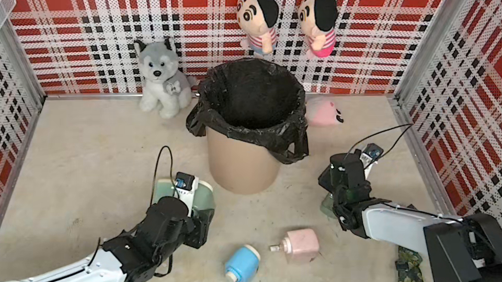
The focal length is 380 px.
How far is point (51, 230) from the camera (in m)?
0.94
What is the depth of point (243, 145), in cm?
81.1
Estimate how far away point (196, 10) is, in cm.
105.2
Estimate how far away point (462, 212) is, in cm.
100.0
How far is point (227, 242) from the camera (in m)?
0.93
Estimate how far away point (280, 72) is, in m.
0.91
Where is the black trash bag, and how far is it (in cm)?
(253, 98), 98.8 cm
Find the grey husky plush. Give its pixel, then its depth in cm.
(167, 89), 111.0 cm
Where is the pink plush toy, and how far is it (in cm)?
(325, 114), 109.6 cm
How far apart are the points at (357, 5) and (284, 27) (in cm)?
20.0
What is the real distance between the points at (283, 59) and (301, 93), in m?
0.38
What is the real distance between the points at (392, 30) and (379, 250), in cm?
61.7
